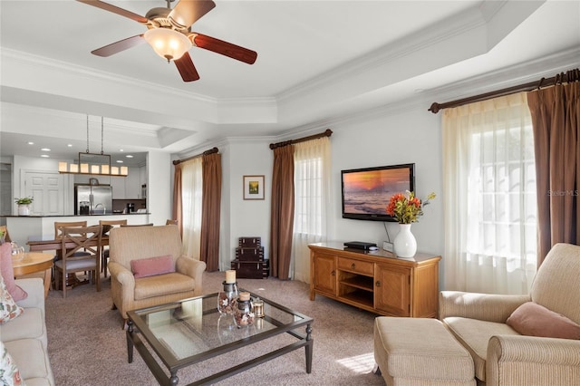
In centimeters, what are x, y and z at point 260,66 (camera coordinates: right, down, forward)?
(-32, -136, 335)

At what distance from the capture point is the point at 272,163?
5.33 metres

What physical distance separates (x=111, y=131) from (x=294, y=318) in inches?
217

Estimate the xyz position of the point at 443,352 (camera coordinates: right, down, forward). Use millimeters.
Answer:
(838, 873, 1694)

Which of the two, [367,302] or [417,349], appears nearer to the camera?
[417,349]

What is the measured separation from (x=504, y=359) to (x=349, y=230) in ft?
8.79

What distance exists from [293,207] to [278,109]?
1.50 m

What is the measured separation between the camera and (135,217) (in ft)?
21.1

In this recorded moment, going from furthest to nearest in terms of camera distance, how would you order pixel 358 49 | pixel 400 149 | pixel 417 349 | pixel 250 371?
pixel 400 149 > pixel 358 49 > pixel 250 371 > pixel 417 349

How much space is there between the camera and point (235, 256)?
5410 millimetres

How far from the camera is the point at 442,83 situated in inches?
119

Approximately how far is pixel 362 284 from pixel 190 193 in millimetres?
4456

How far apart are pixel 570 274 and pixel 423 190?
5.14ft

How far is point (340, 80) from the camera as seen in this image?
3.49m

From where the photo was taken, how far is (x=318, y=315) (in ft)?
11.1

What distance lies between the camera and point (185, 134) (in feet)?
17.6

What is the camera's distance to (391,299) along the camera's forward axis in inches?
120

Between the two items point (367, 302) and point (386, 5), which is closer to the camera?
point (386, 5)

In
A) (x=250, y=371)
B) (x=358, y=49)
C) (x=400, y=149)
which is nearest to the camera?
(x=250, y=371)

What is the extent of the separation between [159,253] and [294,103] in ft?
8.25

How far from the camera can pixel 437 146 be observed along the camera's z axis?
3256 mm

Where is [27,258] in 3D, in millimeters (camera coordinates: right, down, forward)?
(-2679, 671, 3172)
